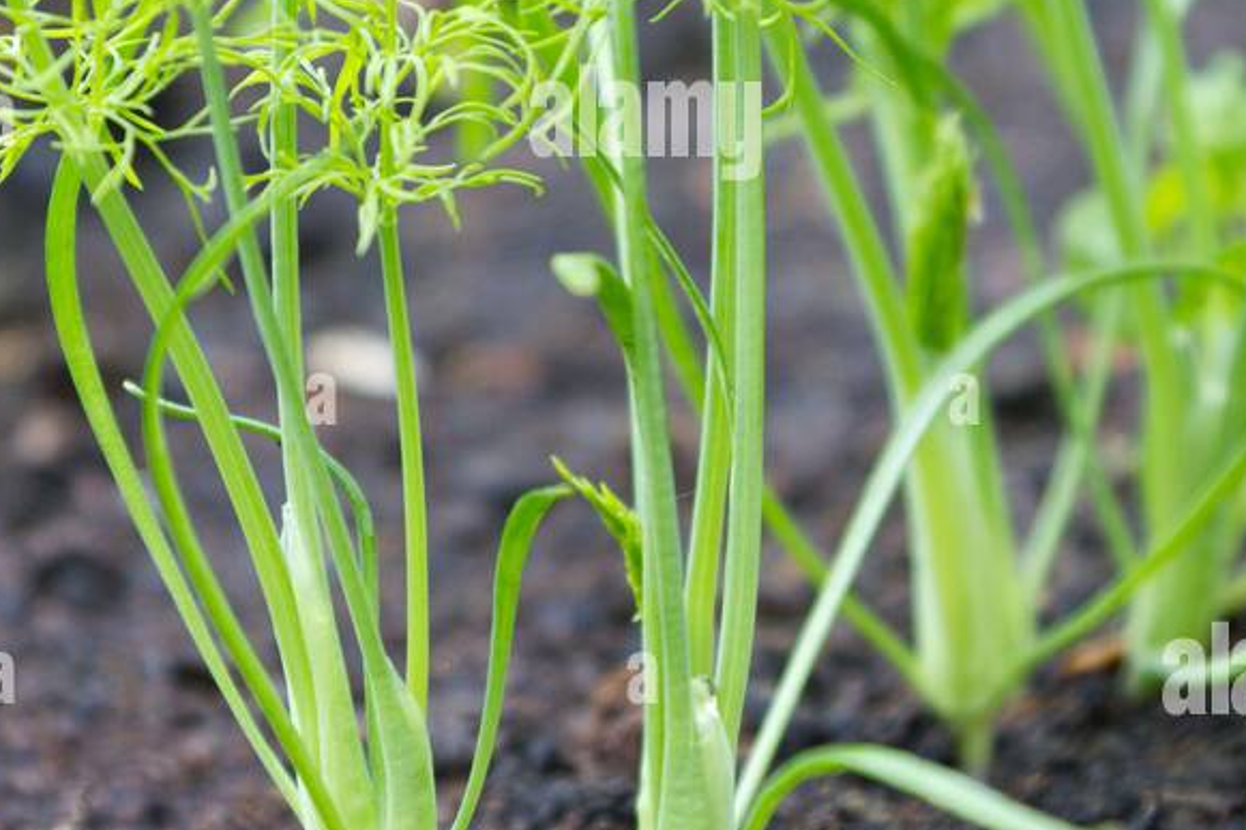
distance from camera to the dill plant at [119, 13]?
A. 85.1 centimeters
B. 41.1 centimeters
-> B
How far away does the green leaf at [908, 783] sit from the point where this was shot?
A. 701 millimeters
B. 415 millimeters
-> B
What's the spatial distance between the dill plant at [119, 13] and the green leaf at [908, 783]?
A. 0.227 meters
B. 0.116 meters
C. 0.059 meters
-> B
